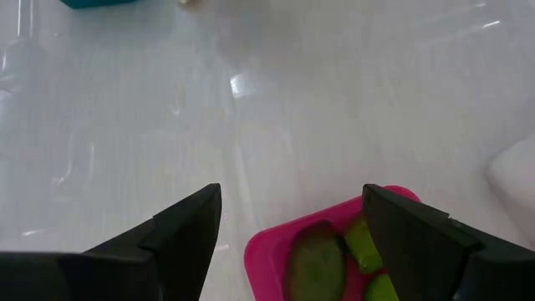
Question: In the gripper frame, how far must I translate up or down so I'm aligned with the magenta basket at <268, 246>, in cm?
Answer: 7.1 cm down.

Question: In the gripper frame, how far must I translate up or down so I'm aligned with the olive-green oval fruit at <314, 272>, in cm?
Answer: 9.1 cm down.

Question: Going 4.4 cm along the direction the fingers point: short of the magenta basket still? (yes/no)
Answer: Yes.

